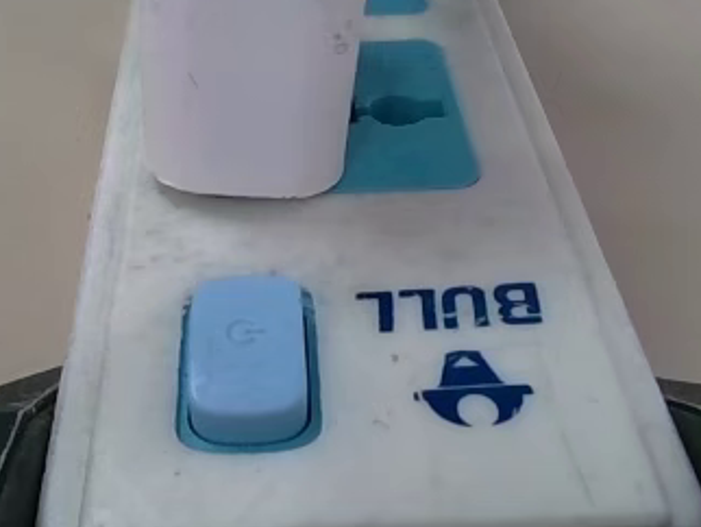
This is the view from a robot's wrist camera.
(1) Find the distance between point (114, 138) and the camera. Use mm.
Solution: 103 millimeters.
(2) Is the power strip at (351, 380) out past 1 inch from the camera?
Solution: Yes.
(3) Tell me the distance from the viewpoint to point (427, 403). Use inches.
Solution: 3.0 inches.
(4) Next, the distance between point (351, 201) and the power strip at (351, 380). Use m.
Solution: 0.025 meters.
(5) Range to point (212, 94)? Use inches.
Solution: 3.5 inches.
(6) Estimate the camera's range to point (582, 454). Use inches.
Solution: 2.8 inches.
